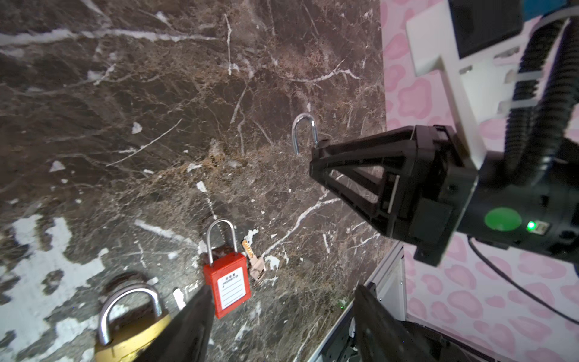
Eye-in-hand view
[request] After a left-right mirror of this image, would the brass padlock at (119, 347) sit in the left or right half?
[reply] right
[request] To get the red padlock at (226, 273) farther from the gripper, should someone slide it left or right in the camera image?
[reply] left
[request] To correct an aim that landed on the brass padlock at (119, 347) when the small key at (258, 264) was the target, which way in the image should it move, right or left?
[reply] right
